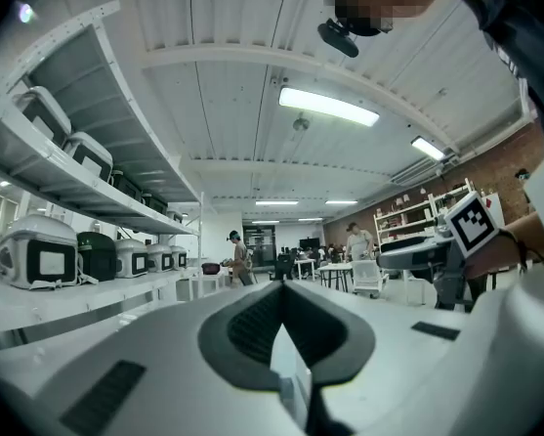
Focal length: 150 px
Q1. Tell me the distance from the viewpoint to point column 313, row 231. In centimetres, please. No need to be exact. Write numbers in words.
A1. Five hundred ninety-seven centimetres

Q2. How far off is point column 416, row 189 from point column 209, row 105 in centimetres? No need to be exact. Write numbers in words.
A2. Five hundred thirty-nine centimetres

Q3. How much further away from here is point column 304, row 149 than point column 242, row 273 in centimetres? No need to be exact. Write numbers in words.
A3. Sixty-eight centimetres

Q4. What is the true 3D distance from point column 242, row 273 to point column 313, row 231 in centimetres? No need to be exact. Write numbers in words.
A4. Four hundred seventy-three centimetres

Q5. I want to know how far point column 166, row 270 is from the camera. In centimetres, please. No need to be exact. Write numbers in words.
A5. One hundred fifteen centimetres

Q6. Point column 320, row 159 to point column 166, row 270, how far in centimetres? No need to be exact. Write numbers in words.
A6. Three hundred one centimetres

